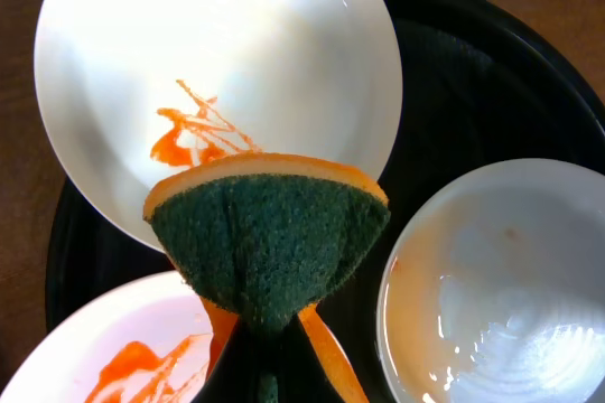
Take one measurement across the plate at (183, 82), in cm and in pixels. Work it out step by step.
Physical size: about 18.7 cm
Opposite edges: (45, 124), (397, 124)
Apparent size = 397 - 45 = 352 px
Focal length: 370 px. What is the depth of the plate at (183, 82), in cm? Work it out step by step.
Distance from the camera = focal length * physical size / apparent size = 370 * 18.7 / 352 = 19.7 cm
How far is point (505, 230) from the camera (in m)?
0.225
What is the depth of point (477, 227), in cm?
22.1
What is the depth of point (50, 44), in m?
0.160
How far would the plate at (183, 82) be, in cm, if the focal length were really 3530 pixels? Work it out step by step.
Distance from the camera = focal length * physical size / apparent size = 3530 * 18.7 / 352 = 187.5 cm
